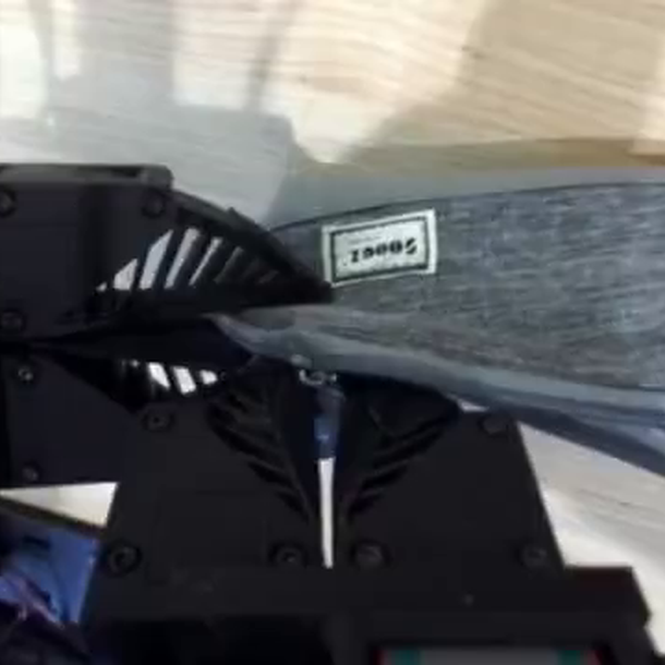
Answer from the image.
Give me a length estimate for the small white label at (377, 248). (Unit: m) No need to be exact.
0.04m

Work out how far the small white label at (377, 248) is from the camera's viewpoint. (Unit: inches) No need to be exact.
8in

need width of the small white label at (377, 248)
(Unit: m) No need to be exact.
0.02m

